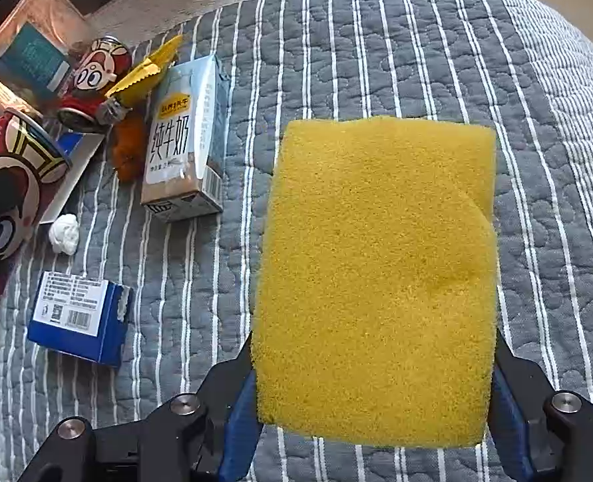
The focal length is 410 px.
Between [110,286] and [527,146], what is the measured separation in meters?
0.290

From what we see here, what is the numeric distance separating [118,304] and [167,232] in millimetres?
63

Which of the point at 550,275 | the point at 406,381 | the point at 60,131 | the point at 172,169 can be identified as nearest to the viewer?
the point at 406,381

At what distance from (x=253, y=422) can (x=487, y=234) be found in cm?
7.2

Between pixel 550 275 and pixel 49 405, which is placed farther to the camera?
pixel 49 405

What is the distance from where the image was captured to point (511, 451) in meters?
0.068

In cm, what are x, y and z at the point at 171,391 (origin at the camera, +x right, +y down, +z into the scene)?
(-8.3, 9.5, 24.4)

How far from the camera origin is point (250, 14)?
1.076 feet

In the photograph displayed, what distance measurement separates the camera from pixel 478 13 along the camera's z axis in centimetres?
26.1

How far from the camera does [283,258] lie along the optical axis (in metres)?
0.101

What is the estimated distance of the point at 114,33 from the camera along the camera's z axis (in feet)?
1.352

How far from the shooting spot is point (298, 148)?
0.107 m

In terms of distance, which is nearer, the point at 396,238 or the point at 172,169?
the point at 396,238

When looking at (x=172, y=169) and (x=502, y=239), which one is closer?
(x=502, y=239)

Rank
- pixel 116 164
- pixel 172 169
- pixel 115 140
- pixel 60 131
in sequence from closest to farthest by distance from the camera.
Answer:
pixel 172 169 → pixel 116 164 → pixel 115 140 → pixel 60 131

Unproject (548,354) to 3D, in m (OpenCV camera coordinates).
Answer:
(0.130, 0.063, 0.181)

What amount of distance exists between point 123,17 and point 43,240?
0.281m

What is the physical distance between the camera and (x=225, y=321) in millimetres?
248

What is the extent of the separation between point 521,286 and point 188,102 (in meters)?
0.246

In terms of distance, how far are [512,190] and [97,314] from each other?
27.7cm

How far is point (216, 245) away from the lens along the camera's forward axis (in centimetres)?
27.0

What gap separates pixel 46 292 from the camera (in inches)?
10.94

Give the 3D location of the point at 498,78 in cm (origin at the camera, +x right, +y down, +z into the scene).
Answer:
(13.5, -11.2, 24.1)
